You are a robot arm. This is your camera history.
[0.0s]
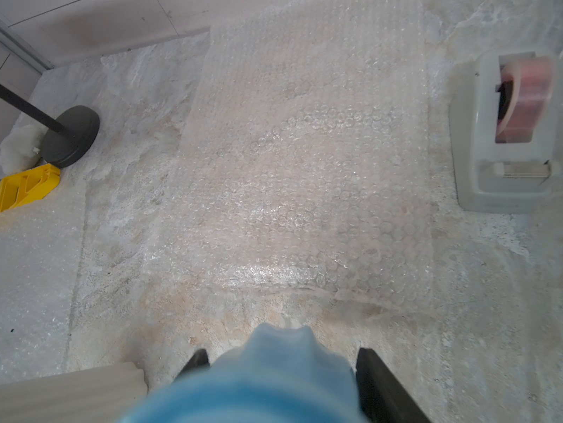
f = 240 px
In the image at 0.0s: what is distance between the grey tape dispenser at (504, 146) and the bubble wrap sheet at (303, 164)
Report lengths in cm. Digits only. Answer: 17.5
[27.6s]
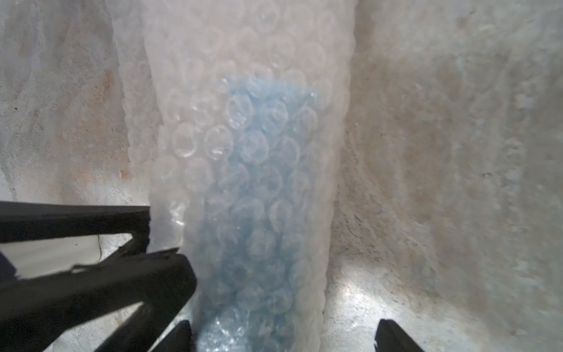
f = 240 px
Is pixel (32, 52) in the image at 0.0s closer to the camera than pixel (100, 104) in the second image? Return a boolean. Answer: False
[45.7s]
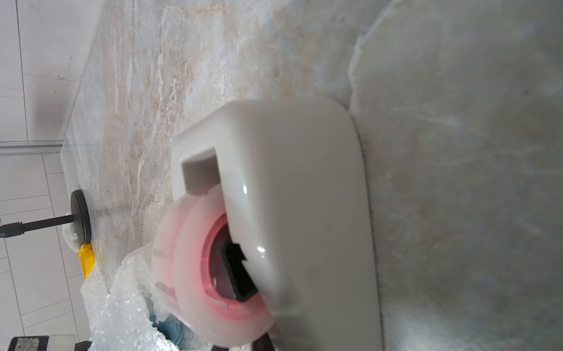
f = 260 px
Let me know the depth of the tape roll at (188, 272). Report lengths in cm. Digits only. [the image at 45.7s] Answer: 7.0
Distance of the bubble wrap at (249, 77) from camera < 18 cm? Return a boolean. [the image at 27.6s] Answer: True
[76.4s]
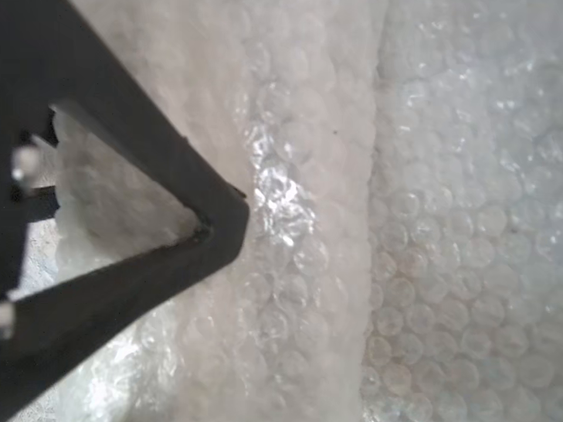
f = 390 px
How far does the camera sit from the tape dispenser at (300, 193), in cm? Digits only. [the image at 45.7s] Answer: 7.8
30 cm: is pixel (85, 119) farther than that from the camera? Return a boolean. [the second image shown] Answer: False
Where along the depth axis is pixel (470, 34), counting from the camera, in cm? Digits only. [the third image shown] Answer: 8.0
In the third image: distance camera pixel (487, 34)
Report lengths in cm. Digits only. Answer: 7.8
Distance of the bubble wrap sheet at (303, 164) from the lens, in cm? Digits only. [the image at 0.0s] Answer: 27.5
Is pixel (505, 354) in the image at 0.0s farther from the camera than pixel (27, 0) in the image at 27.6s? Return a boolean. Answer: False
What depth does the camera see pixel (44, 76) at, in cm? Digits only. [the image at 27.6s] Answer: 21.5
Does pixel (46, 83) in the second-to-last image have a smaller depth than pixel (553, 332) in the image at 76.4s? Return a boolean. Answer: False
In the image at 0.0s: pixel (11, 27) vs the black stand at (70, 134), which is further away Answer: pixel (11, 27)
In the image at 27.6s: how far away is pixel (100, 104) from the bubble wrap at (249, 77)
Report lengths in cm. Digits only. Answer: 16.9
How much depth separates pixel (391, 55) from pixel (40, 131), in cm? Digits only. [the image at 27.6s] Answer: 11.9
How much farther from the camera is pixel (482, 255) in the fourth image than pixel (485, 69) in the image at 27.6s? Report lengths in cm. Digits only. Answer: 5.4
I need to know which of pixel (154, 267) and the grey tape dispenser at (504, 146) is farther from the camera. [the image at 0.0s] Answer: pixel (154, 267)
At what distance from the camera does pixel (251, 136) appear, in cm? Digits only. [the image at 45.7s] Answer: 7.2
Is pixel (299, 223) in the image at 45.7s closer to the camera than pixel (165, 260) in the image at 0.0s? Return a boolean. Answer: True
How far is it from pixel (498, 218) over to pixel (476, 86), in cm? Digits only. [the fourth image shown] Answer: 4.5
